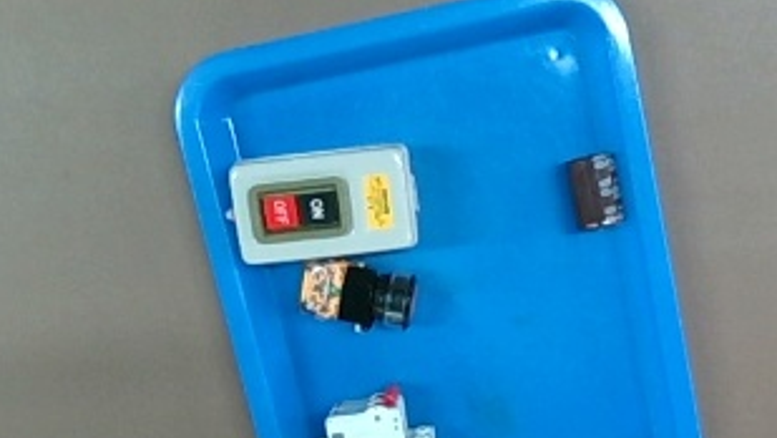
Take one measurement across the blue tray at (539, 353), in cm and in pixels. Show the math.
Real span ≈ 26.1 cm
Edges: (231, 333), (664, 241)
Span in pixels = √((664 - 231)² + (333 - 241)²) = 443 px
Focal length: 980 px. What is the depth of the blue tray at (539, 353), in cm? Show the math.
Distance = focal length × real span / span in pixels = 980 × 26.1 / 443 = 57.7 cm
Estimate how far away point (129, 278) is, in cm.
60.0
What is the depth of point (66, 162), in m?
0.586
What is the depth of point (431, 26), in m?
0.557
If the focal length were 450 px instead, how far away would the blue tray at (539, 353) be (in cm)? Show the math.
Distance = focal length × real span / span in pixels = 450 × 26.1 / 443 = 26.5 cm
